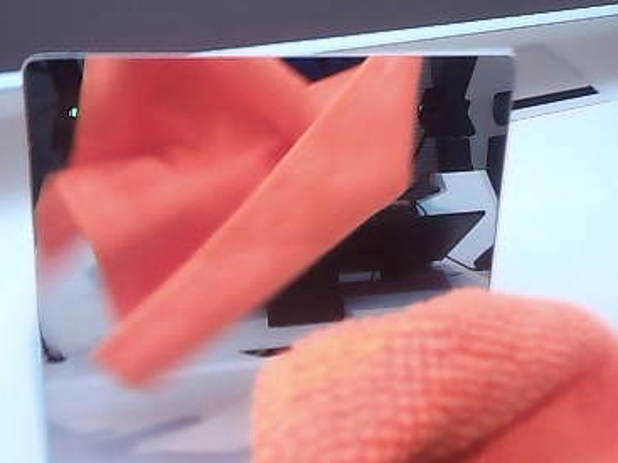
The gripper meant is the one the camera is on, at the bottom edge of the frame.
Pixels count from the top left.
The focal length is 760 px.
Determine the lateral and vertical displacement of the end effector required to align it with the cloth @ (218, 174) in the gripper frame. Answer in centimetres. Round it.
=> The gripper should go 6 centimetres left and 8 centimetres down.
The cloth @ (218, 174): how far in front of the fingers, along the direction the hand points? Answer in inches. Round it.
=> Something like 7 inches.
